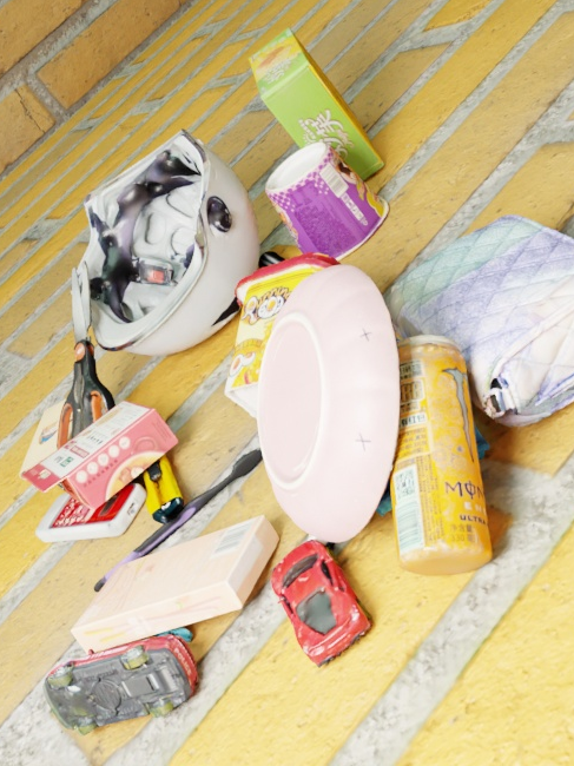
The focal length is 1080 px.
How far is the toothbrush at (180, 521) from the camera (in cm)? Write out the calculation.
Edges: (95, 586), (261, 451)
Physical size parallel to the image plane ≈ 18.4 cm
Apparent size = sqrt((261 - 95)^2 + (586 - 451)^2) = 214 px
Distance = focal length * physical size / apparent size = 1080 * 18.4 / 214 = 92.9 cm
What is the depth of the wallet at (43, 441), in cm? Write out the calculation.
Edges: (58, 402), (32, 467)
Physical size parallel to the image plane ≈ 8.1 cm
Apparent size = sqrt((58 - 32)^2 + (467 - 402)^2) = 70 px
Distance = focal length * physical size / apparent size = 1080 * 8.1 / 70 = 125.0 cm
